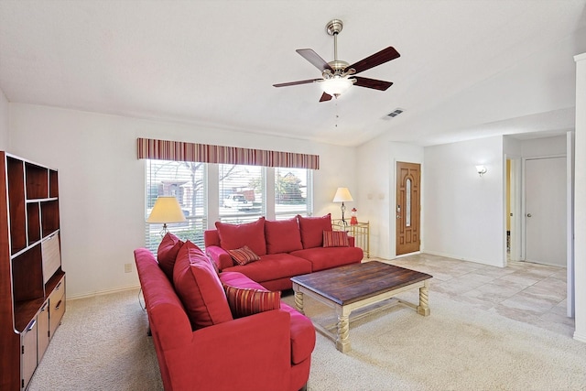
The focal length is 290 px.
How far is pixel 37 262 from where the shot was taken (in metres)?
2.39

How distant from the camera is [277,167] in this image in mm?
5164

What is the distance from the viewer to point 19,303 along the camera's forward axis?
2.25 meters

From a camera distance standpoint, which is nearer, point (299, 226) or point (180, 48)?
point (180, 48)

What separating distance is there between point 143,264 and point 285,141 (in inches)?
144

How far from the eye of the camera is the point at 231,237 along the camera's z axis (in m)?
3.82

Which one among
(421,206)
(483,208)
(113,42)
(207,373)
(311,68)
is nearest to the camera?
(207,373)

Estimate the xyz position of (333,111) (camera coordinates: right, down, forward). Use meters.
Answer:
(0.64, -1.33, 4.52)

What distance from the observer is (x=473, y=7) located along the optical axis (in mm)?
2775

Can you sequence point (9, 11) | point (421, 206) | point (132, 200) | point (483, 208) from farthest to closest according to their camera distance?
point (421, 206) → point (483, 208) → point (132, 200) → point (9, 11)

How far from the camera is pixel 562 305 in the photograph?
133 inches

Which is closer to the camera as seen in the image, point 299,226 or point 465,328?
point 465,328

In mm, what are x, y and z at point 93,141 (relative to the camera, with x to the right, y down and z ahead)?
(-2575, -699, 3717)

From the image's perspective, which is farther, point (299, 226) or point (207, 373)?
point (299, 226)

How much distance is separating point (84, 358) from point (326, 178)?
4.60 m

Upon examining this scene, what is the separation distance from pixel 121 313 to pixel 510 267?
6.05 metres

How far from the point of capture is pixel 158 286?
167 cm

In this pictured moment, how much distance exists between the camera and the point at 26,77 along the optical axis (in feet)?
9.24

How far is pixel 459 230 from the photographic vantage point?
5746 mm

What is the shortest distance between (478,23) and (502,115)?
1654 millimetres

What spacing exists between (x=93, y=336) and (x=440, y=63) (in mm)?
4875

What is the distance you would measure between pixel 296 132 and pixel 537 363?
4.22 meters

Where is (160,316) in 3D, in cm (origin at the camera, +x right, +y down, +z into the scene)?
(-63, 58, 138)
